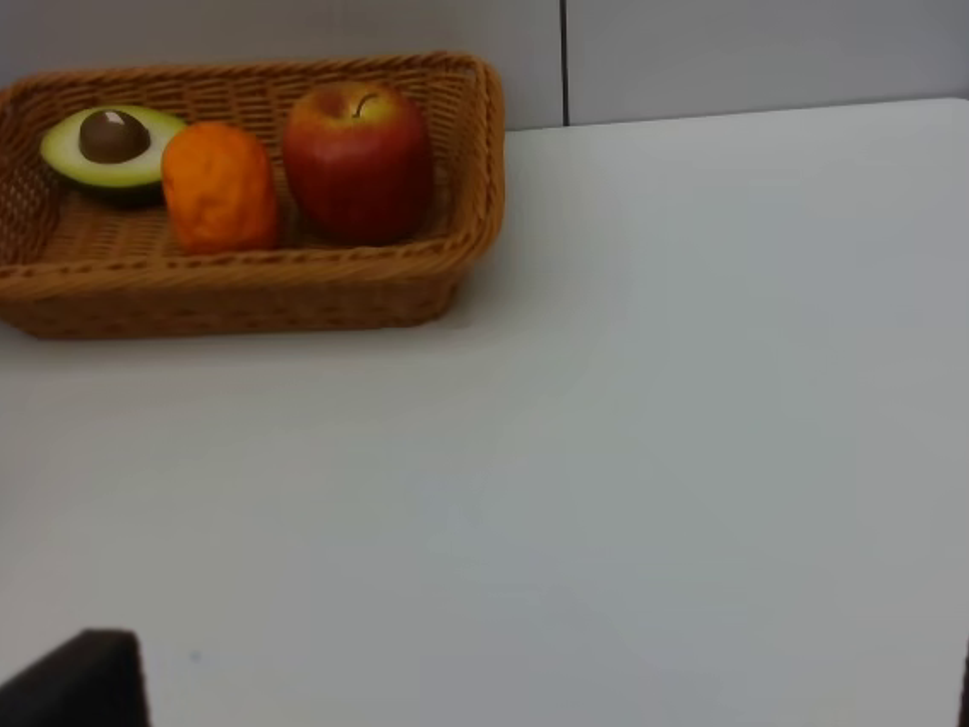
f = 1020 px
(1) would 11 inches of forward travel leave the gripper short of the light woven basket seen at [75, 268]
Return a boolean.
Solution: True
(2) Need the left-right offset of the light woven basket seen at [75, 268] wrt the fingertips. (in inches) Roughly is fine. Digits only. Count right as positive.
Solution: -9
